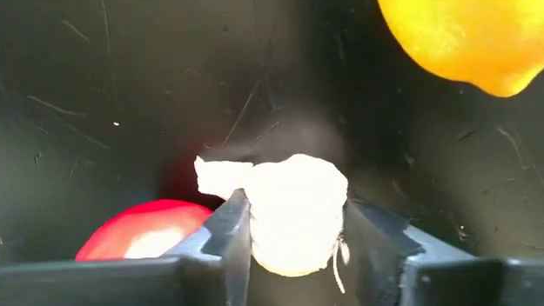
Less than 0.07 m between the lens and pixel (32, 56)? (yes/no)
no
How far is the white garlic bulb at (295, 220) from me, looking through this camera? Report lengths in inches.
3.9 in
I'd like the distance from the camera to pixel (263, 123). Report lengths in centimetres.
11.5 cm
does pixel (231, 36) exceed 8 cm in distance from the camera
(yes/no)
yes
